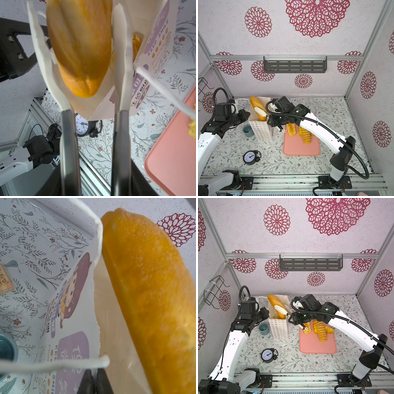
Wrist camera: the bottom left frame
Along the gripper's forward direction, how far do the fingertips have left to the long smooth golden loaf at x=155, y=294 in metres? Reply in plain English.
Still 0.024 metres.

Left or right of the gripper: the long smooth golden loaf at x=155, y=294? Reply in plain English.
I'd say right.

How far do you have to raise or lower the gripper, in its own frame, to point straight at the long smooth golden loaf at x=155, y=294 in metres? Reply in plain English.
0.048 metres up in the wrist view.

